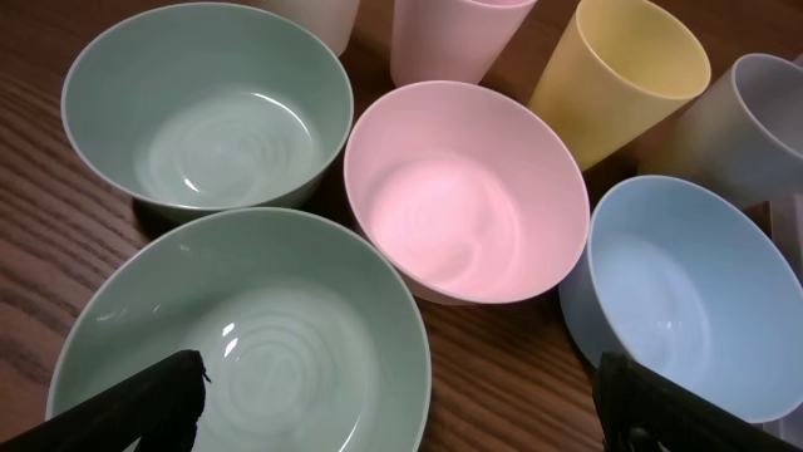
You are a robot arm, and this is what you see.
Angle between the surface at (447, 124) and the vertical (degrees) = 18
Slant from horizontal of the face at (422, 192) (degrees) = 1
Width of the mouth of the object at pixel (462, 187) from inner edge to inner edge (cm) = 11.3
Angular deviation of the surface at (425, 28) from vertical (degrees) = 8
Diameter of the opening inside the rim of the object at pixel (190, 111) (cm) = 11.5
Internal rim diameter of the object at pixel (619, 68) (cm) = 6.6
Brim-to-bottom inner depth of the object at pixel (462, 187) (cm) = 4.6
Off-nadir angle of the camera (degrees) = 29
